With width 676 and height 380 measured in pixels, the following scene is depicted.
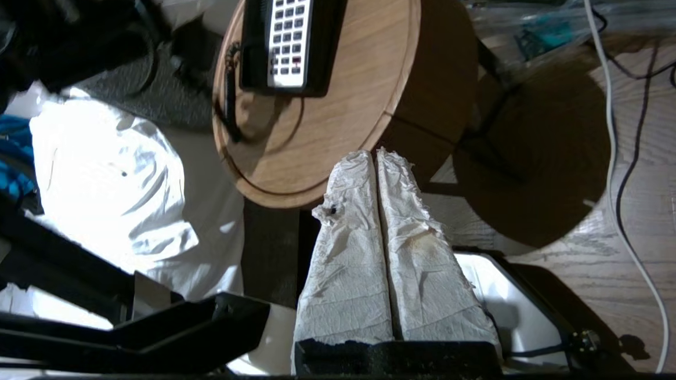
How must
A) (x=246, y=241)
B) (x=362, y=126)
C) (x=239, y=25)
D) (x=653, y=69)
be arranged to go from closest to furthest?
(x=362, y=126) → (x=239, y=25) → (x=653, y=69) → (x=246, y=241)

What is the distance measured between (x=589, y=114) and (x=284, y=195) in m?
0.684

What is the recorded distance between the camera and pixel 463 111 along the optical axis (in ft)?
1.548

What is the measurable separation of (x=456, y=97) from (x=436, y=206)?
587mm

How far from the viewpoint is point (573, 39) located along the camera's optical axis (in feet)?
2.266

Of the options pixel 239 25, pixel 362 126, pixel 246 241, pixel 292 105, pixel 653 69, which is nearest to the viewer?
pixel 362 126

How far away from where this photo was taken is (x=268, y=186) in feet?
1.694

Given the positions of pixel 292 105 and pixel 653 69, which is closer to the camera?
pixel 292 105

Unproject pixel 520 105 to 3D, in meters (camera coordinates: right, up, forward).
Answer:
(0.428, 0.197, 0.866)

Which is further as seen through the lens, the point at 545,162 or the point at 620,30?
the point at 545,162

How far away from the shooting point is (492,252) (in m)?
0.897

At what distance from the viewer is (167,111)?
84.2 centimetres

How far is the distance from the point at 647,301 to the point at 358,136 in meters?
0.693

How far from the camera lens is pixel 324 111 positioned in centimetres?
45.2

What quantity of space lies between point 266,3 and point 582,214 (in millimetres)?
735

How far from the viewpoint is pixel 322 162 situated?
1.461ft

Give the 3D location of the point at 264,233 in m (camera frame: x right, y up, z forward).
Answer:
(-0.208, -0.122, 1.054)

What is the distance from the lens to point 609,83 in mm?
752

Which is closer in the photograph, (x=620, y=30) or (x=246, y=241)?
(x=620, y=30)

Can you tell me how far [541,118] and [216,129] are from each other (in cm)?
69.9

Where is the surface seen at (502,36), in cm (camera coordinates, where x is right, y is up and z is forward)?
(34.0, 31.7, 76.1)

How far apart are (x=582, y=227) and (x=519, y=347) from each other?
0.331m

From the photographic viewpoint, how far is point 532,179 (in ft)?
2.760
